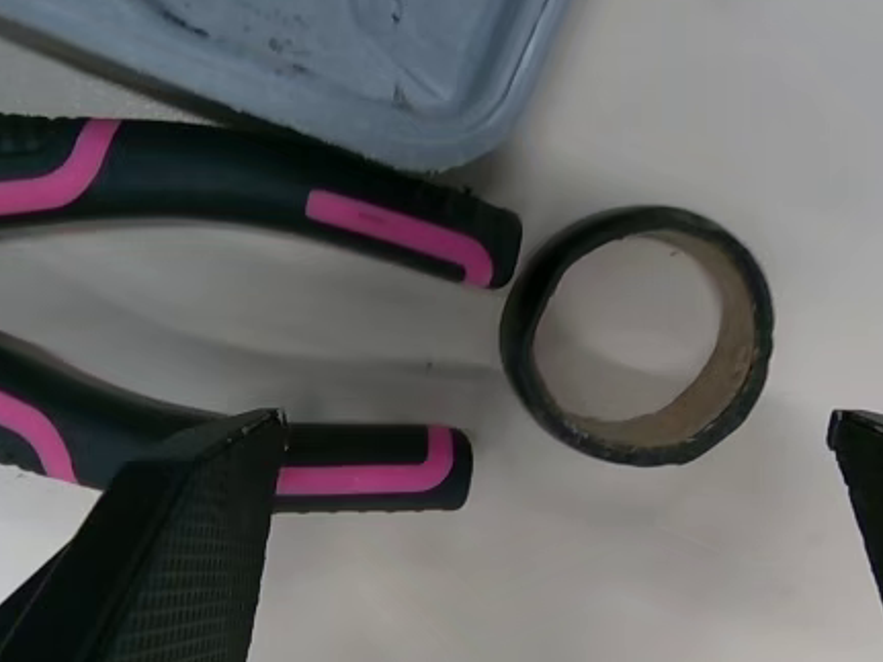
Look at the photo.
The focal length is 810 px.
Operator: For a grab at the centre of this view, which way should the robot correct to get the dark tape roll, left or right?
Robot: right
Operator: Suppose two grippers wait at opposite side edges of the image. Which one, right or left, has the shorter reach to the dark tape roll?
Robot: right
